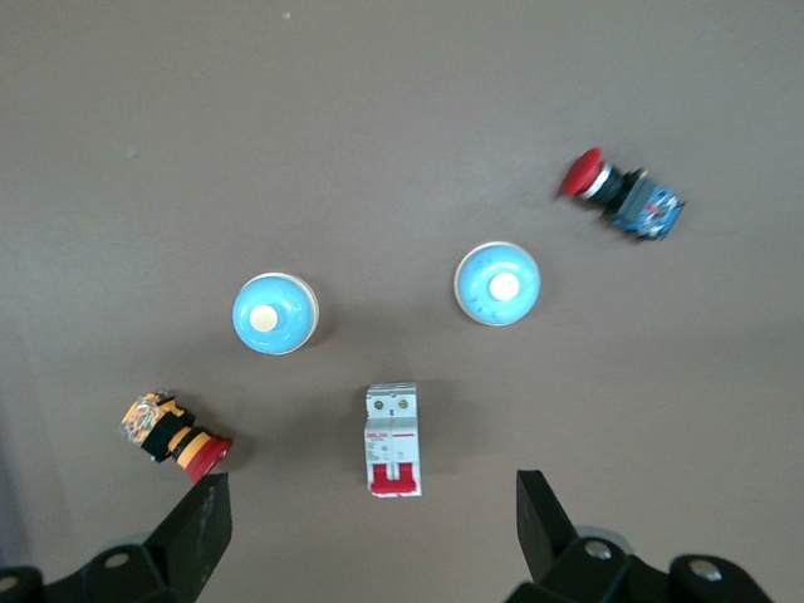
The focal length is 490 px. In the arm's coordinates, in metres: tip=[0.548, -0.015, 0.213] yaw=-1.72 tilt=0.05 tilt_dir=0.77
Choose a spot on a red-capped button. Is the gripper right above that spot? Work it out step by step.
Red-capped button: at (587, 166)
Going straight down, the gripper lands at: (400, 354)
Offset right in the image ≈ 0.136 m
Offset up in the image ≈ 0.141 m
Image right, in the arm's axes = (cos(yaw), sin(yaw)) = (cos(-1.72), sin(-1.72)) = (-0.149, -0.989)
Image up, in the arm's axes = (-sin(yaw), cos(yaw)) = (0.989, -0.149)
Move = offset right × image right + offset up × image up = 0.136 × (-0.149, -0.989) + 0.141 × (0.989, -0.149) = (0.119, -0.156) m
Target = tip + move = (0.548, -0.015) + (0.119, -0.156) = (0.667, -0.171) m
Length of the move = √(0.119² + (-0.156)²) = 0.196 m
Lined up (within 0.02 m)? 0.196 ≥ 0.02, so no
